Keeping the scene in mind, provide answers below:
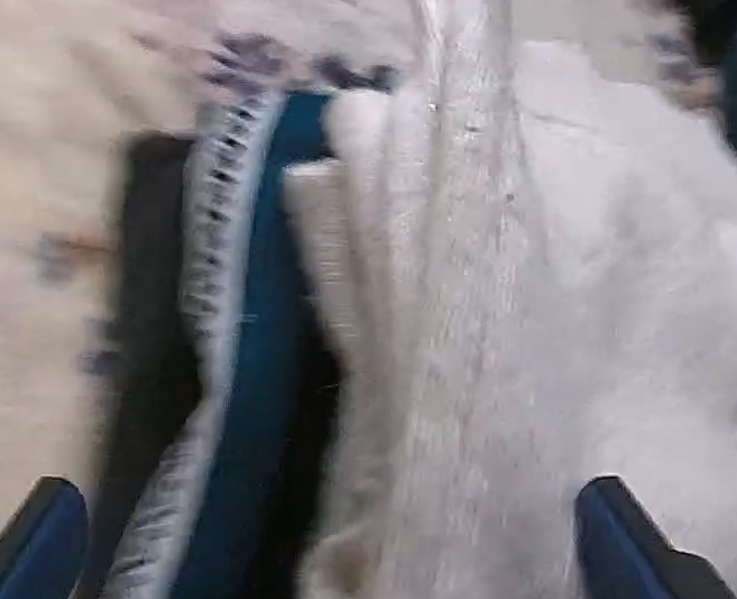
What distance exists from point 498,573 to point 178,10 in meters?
0.271

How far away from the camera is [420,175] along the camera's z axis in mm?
135

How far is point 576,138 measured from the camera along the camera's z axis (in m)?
0.158

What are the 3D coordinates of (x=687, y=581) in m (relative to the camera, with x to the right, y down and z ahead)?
(0.044, 0.039, 0.082)

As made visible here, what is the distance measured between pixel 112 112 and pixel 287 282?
13.8 cm

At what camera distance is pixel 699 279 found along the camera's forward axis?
154 millimetres

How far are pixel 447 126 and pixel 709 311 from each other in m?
0.078

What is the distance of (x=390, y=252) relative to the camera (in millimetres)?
129

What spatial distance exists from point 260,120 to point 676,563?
0.508 ft

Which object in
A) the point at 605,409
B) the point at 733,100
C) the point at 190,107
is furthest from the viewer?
the point at 733,100

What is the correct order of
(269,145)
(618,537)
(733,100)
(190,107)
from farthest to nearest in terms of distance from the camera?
(733,100), (190,107), (269,145), (618,537)

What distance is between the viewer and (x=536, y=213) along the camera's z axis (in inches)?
5.25

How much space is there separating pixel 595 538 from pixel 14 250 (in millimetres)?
202

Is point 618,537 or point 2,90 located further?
point 2,90

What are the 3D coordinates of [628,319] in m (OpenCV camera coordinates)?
(0.056, 0.004, 0.142)

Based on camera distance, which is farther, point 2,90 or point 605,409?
point 2,90

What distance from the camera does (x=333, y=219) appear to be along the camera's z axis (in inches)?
6.34

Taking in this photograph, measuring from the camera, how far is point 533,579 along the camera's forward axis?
10.3 centimetres

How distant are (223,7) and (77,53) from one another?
74 millimetres

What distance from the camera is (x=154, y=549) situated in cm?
14.7

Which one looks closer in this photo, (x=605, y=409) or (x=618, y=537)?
(x=618, y=537)

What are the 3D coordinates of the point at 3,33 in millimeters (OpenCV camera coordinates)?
(-149, -110, 242)

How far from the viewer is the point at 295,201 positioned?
169 mm
